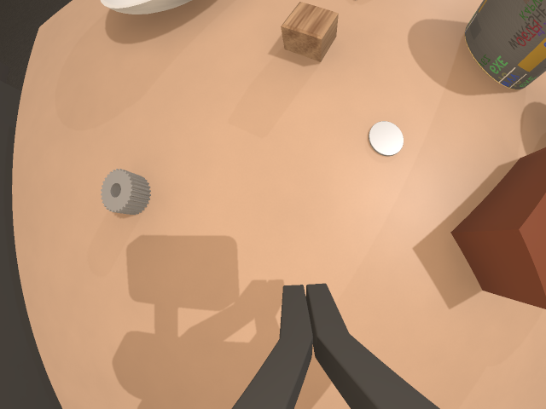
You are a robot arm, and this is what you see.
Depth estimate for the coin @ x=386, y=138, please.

In this image, the depth of the coin @ x=386, y=138 is roughly 14.0 centimetres.

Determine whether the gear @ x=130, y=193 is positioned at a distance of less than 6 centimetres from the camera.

No.

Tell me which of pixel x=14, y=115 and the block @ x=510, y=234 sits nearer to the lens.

Of the two, pixel x=14, y=115 and the block @ x=510, y=234, the one nearest the camera is the block @ x=510, y=234.

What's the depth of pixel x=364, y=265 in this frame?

The range from the camera to pixel x=364, y=265 is 13.6 centimetres.

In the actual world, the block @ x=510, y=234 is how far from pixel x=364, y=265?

Going straight from the block @ x=510, y=234 to pixel x=364, y=265 covers 7.7 centimetres.

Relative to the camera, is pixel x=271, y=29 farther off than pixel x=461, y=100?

Yes.

